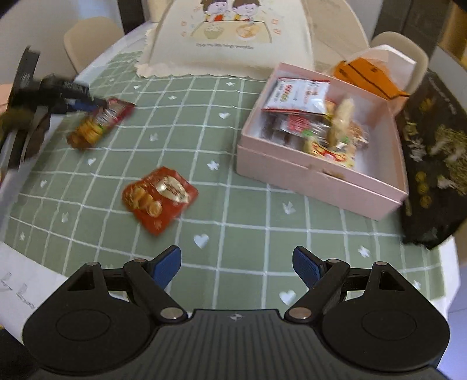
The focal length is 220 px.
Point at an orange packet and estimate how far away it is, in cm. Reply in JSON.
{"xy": [159, 199], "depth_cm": 22.8}
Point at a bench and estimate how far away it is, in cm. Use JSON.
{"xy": [233, 222], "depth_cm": 23.7}
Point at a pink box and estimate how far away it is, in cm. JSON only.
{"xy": [318, 175], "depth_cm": 21.7}
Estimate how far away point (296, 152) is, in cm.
20.5
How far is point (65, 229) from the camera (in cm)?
22.4
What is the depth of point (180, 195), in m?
0.233
